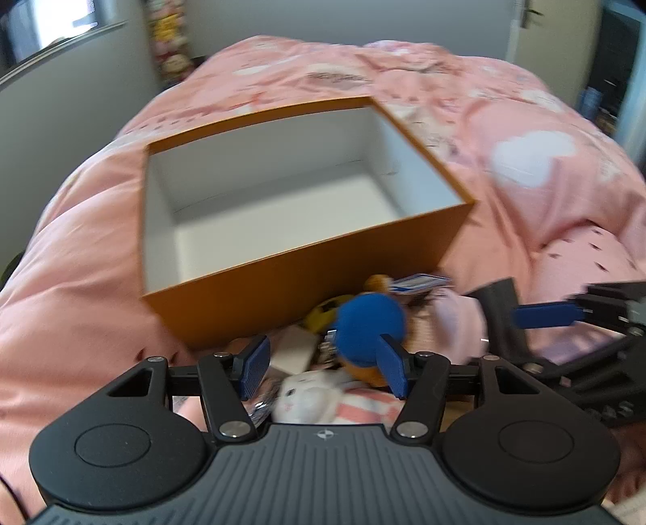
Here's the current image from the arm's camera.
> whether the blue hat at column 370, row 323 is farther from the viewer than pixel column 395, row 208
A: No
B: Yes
A
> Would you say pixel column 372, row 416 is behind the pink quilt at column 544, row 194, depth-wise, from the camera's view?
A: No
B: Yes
A
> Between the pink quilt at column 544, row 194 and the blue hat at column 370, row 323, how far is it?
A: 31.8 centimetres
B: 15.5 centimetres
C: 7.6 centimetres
A
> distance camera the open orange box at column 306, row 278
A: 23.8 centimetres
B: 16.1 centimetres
A
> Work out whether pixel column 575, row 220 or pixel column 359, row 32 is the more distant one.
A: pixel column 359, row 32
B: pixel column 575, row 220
A
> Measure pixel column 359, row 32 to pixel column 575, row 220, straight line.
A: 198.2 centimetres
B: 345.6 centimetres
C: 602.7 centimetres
A
